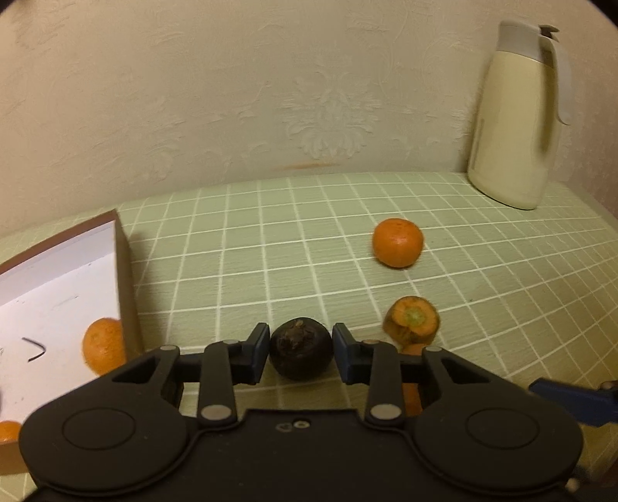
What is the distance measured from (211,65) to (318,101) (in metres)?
0.147

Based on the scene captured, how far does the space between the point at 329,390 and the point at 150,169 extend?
0.360 meters

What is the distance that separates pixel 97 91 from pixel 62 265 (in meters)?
0.231

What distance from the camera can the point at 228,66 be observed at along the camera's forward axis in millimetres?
285

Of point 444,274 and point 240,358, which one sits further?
point 444,274

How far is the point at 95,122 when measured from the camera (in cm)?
28.0

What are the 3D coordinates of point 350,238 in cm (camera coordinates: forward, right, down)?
(26.6, 4.4, -2.1)

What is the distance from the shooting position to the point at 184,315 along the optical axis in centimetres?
19.9

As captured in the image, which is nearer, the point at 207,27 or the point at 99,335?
the point at 99,335

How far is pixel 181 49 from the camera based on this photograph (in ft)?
0.838

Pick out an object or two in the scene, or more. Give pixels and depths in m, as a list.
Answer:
- dark purple round fruit (301, 353): 0.136 m
- cut carrot (412, 319): 0.165 m
- cream thermos jug (517, 116): 0.252 m

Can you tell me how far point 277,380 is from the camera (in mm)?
161

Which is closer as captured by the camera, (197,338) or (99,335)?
(99,335)

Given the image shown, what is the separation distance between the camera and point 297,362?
0.135m

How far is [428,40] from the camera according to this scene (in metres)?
0.286

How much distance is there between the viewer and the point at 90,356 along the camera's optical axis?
13.2cm

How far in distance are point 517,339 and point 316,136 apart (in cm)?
33.5

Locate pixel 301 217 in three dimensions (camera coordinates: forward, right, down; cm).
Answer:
(29.6, -0.3, -4.6)
